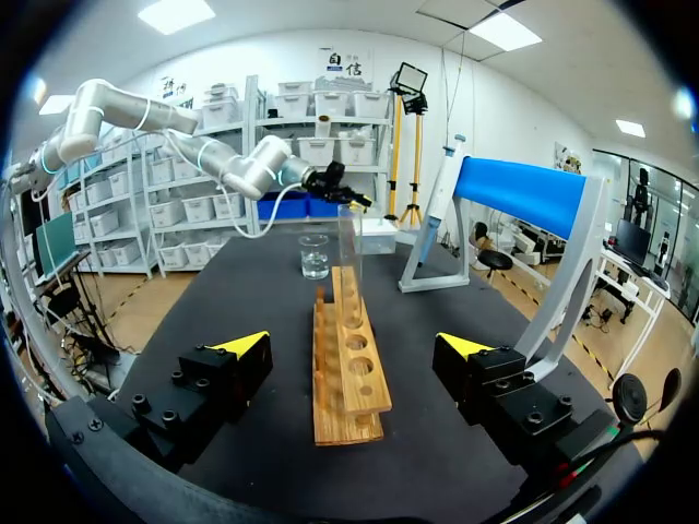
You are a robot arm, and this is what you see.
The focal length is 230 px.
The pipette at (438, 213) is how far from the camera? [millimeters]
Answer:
345 millimeters.
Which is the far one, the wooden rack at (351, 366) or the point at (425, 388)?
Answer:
The point at (425, 388).
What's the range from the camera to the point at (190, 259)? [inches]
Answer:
72.5 inches.
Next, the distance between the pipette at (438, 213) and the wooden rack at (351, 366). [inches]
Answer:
10.5 inches.
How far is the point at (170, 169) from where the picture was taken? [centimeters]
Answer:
153.8 centimeters.
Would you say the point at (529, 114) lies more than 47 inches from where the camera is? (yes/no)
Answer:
Yes.
